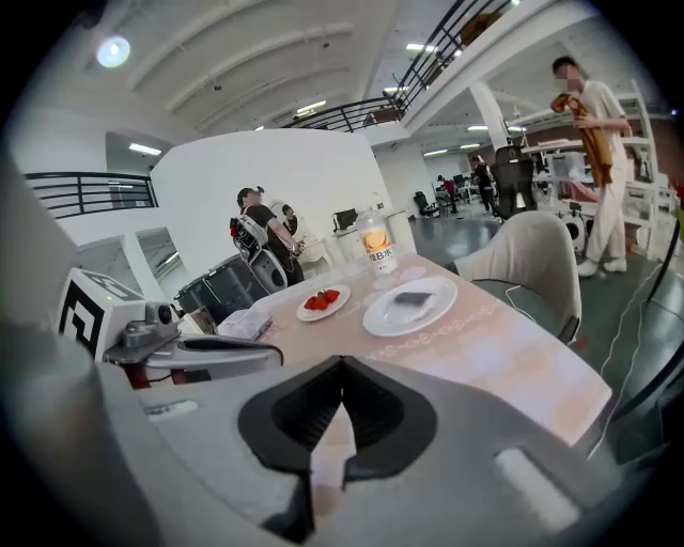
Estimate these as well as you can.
[request] So is pixel x=346, y=154 further from the camera than 3 meters, would you say?
[reply] no
[request] So is pixel x=415, y=181 further from the camera than 2 meters, would you say?
[reply] yes
[request] So is pixel x=357, y=378 further from the camera than 0.041 meters, would you say?
[reply] yes
[request] So is pixel x=374, y=192 further from the camera than 0.9 meters, would you say?
[reply] yes
[request] So is pixel x=201, y=303 further from the camera than 1.4 meters, would you say?
[reply] yes
[request] So is pixel x=320, y=158 further from the camera than 0.9 meters, would you say?
[reply] yes
